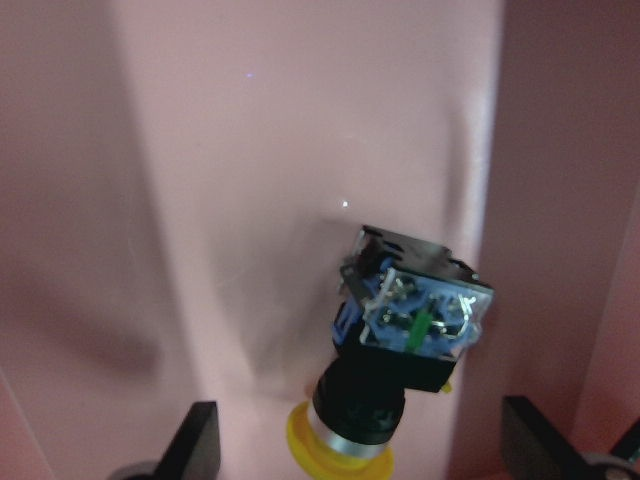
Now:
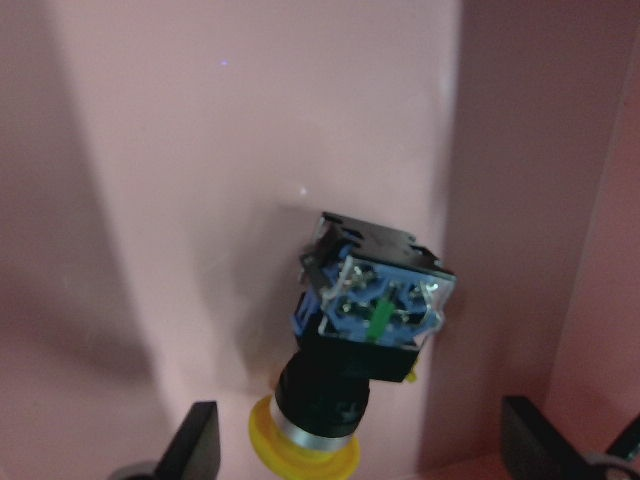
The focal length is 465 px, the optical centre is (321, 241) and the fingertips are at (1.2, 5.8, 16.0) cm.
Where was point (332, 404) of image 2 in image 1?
[370, 412]
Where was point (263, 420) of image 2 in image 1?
[300, 426]
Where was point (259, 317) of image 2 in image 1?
[296, 325]
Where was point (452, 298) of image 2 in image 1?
[489, 311]
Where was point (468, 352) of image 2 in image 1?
[500, 365]
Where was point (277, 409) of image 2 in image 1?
[315, 415]
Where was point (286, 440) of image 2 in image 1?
[323, 446]
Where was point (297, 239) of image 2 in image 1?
[337, 250]
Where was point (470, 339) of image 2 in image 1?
[502, 352]
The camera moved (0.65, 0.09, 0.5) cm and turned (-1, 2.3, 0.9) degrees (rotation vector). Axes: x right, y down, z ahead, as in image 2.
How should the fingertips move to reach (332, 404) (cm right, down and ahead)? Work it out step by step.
In image 1: (370, 412)
Lens distortion: small
Without the rotation = (370, 412) rotated by (1, -2.3, -0.9) degrees = (354, 402)
Shift in x = 354 − 332 = 22 px
Pixels from centre = 354 − 321 = 33 px
Depth = (focal length × move right − pixels from centre × move ahead) / shift = (465 × 0.65 − 33 × 0.5) / 22 = (302.25 − 16.5) / 22 = 285.75 / 22 = 13.0 cm
Right of the camera = (x − centre x) × depth / focal length = (332 − 321) × 13.0 / 465 = 0.3 cm
Down from the camera = (y − centre y) × depth / focal length = (404 − 241) × 13.0 / 465 = 4.6 cm
From the fingertips = (right, down, depth) − fingertips = (0.3, 4.6, 13.0) − (1.2, 5.8, 16.0) = (-0.9, -1.2, -3.0) cm
Is that point where the fingertips would close? maybe
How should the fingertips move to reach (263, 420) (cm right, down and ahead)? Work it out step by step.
In image 1: (300, 426)
Lens distortion: small
Without the rotation = (300, 426) rotated by (1, -2.3, -0.9) degrees = (284, 418)
Shift in x = 284 − 263 = 21 px
Pixels from centre = 284 − 321 = -37 px
Depth = (focal length × move right − pixels from centre × move ahead) / shift = (465 × 0.65 − (-37) × 0.5) / 21 = (302.25 − (-18.5)) / 21 = 320.75 / 21 = 15.3 cm
Right of the camera = (x − centre x) × depth / focal length = (263 − 321) × 15.3 / 465 = -1.9 cm
Down from the camera = (y − centre y) × depth / focal length = (420 − 241) × 15.3 / 465 = 5.9 cm
From the fingertips = (right, down, depth) − fingertips = (-1.9, 5.9, 15.3) − (1.2, 5.8, 16.0) = (-3.1, 0.1, -0.7) cm
Is that point where the fingertips would close? maybe
